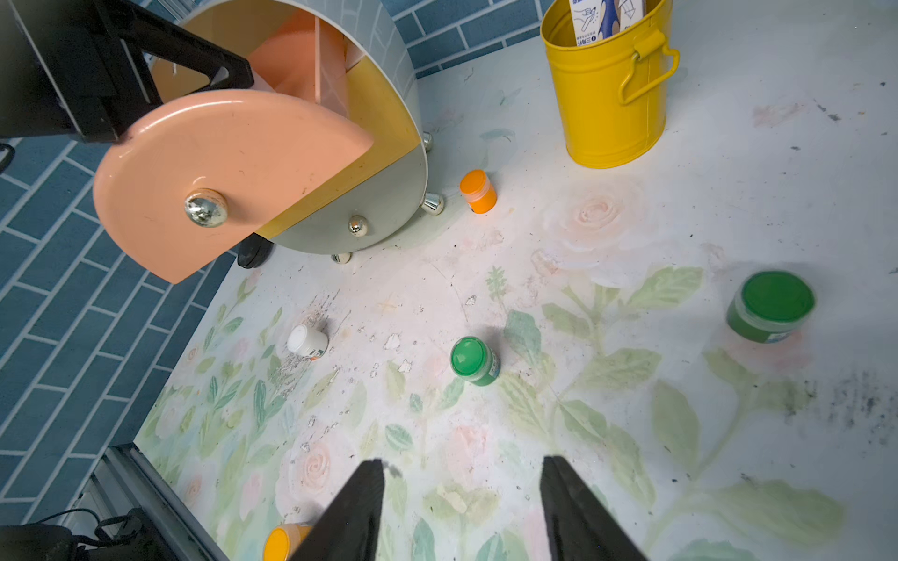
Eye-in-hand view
The left-right offset of the yellow bucket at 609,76 with respect to the end effector is 0.118m right.
The distance between the lens and the yellow bucket is 0.242m.
Depth-wise, along the approach, the orange-lidded can at 478,191 lies in front of the fingers by 0.292m.
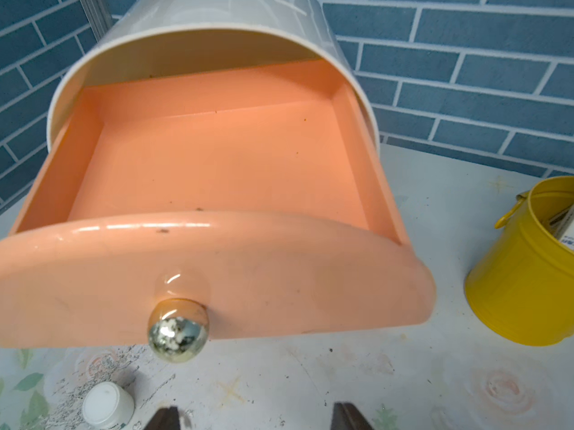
The left-right offset of the yellow bucket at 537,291 with respect to the end effector is 0.237m right.
The distance between the lens and the yellow bucket is 0.250m.
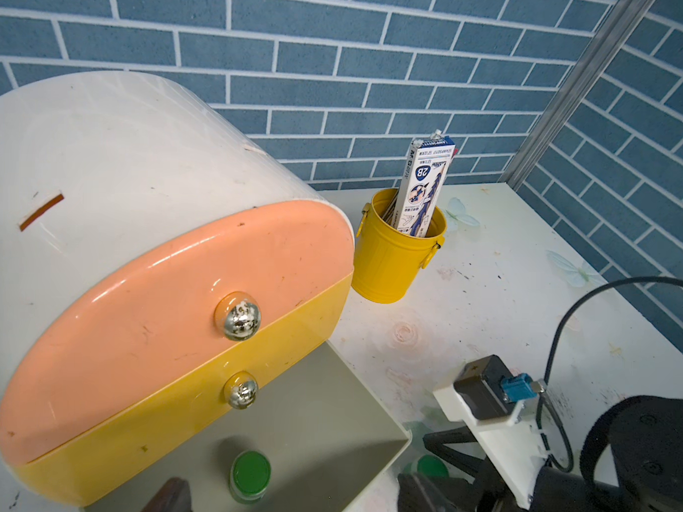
The left-right offset of the knob at 238,311 with respect to the end effector is 0.028m left.
The distance between the lens and the yellow bucket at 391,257 is 0.424m.
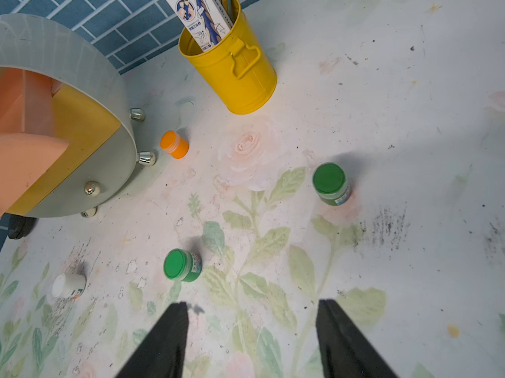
The left-right offset of the orange-lidded can at 174,144 with respect to the end effector is 0.115m left.
The distance between the lens and the orange-lidded can at 174,144 is 0.406m.
